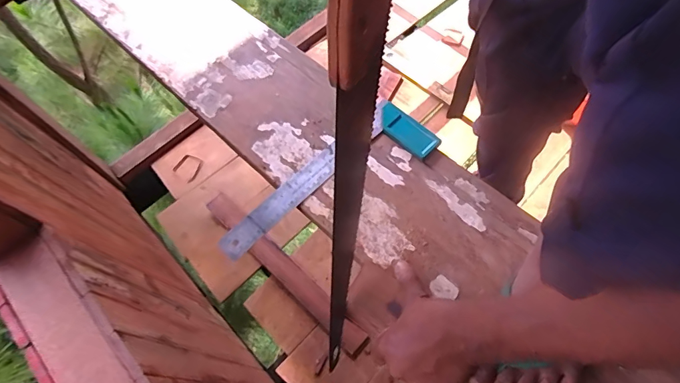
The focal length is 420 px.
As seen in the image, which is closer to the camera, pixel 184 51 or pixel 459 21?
pixel 184 51

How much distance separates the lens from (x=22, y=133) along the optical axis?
0.921 metres

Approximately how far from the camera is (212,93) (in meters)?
0.655

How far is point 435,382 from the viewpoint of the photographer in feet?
1.298

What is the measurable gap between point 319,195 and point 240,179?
2.670 ft

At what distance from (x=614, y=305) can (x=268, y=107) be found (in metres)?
0.506

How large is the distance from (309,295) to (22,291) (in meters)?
0.707

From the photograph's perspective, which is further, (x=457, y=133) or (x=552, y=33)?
(x=457, y=133)

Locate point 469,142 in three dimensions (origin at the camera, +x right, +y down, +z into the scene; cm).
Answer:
(41.1, -15.6, 129.4)

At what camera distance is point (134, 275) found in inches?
31.26

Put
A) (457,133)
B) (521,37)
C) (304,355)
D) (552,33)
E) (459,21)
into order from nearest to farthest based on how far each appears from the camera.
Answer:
(552,33) → (521,37) → (304,355) → (457,133) → (459,21)

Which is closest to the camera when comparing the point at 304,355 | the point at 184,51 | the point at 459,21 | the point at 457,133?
the point at 184,51

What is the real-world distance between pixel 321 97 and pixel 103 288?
1.310ft

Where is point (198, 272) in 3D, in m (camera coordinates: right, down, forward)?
(-0.399, 0.229, 1.239)

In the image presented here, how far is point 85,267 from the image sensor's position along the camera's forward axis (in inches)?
24.14

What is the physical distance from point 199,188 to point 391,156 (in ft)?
3.073

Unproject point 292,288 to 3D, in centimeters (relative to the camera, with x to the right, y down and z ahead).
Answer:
(-12.7, 26.8, 118.8)

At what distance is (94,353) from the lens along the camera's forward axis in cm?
52.1

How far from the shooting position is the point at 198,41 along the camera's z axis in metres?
0.709

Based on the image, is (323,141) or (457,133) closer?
(323,141)

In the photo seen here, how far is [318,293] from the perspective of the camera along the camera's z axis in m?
1.180

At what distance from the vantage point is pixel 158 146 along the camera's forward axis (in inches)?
56.25

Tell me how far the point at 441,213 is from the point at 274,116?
279mm
